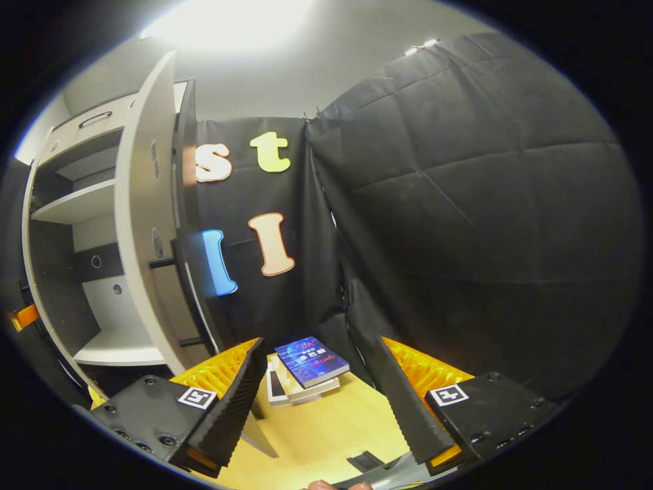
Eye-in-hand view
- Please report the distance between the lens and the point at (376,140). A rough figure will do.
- About 27 in.
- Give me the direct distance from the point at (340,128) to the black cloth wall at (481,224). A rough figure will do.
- About 28 in, straight-line.
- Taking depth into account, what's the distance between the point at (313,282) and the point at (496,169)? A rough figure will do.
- About 37 in apart.
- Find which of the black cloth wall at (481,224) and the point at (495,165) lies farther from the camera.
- The farther one is the black cloth wall at (481,224).
